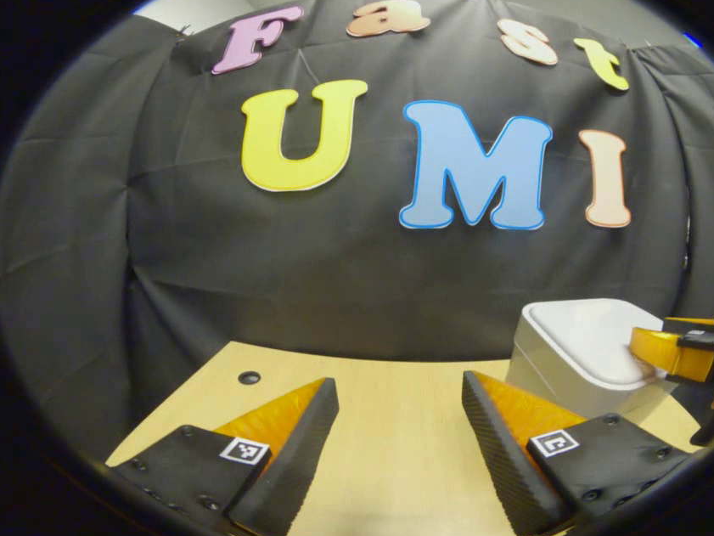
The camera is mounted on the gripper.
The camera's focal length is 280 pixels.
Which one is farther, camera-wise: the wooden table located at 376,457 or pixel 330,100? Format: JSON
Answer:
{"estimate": "pixel 330,100"}
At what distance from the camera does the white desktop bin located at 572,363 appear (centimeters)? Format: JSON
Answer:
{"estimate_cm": 18.1}
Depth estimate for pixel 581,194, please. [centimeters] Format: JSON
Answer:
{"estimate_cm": 50.1}
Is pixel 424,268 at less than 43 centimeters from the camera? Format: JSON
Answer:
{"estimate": false}
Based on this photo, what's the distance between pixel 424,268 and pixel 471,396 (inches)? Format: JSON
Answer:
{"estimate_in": 19.8}
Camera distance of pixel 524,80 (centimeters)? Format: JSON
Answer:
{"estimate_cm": 45.4}
